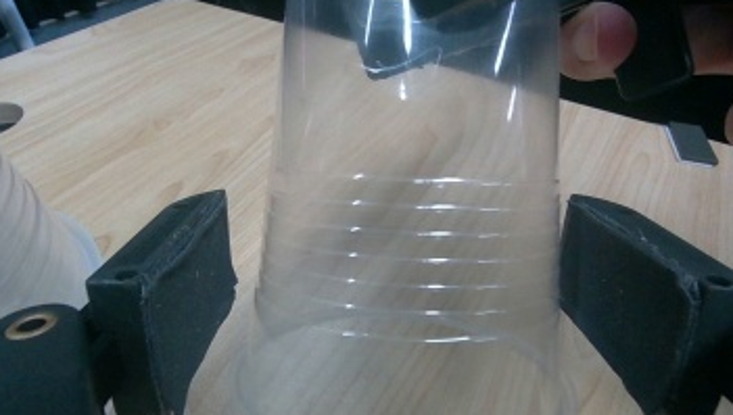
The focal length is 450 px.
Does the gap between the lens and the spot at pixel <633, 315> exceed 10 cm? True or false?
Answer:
false
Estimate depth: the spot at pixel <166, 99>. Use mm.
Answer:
330 mm
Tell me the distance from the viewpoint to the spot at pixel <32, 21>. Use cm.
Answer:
179.9 cm
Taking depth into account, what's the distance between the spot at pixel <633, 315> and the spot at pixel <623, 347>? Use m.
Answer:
0.006 m
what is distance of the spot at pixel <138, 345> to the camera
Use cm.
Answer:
6.6 cm
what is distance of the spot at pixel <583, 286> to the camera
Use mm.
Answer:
90 mm
